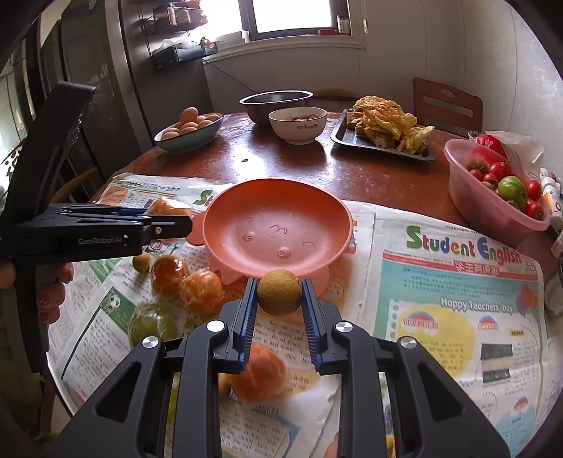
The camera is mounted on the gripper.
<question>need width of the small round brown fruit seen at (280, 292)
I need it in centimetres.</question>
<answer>2.3</answer>
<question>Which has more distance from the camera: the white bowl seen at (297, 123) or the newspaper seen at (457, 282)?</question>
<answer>white bowl</answer>
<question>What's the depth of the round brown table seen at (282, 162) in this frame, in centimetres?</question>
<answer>35.0</answer>
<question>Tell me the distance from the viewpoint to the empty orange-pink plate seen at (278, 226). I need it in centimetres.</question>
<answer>23.6</answer>
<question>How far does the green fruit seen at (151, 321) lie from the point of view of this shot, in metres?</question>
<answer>0.134</answer>
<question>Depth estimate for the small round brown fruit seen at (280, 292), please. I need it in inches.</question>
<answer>4.2</answer>
